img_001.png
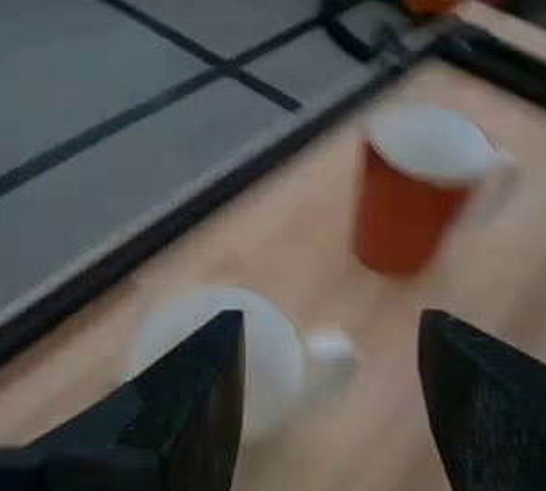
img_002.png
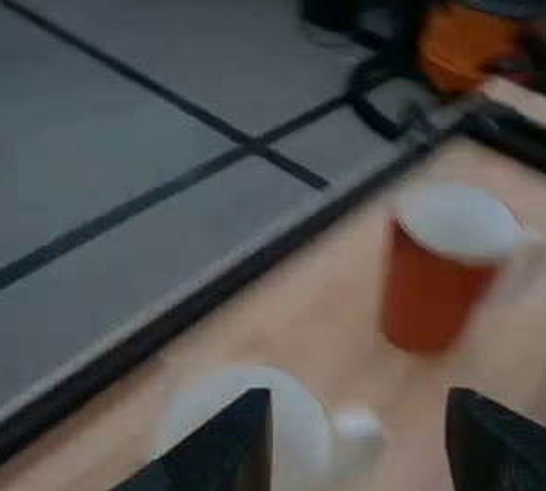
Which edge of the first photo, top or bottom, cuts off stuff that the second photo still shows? Top
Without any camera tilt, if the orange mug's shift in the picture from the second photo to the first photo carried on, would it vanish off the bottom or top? Top
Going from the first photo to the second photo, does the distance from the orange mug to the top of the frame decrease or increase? Increase
